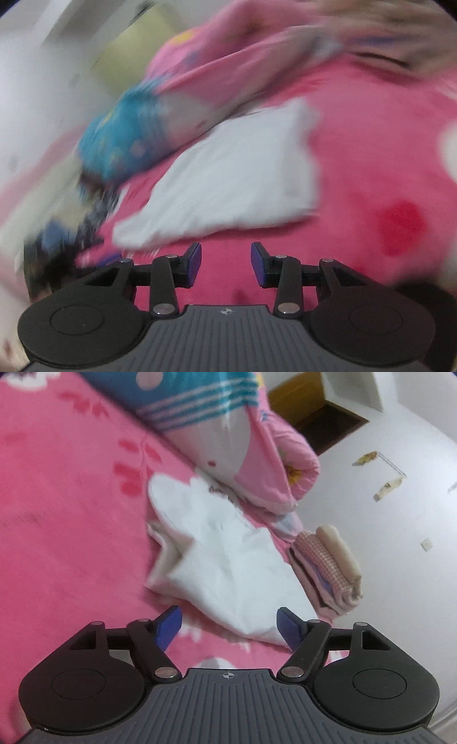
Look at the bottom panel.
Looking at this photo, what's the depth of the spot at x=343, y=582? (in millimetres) 585 mm, roughly.
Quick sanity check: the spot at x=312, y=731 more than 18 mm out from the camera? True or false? true
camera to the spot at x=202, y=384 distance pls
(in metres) About 0.313 m.
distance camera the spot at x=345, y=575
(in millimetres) Roughly 585 mm.
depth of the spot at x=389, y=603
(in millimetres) It's 1178 mm away.
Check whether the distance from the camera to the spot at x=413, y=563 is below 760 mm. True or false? false
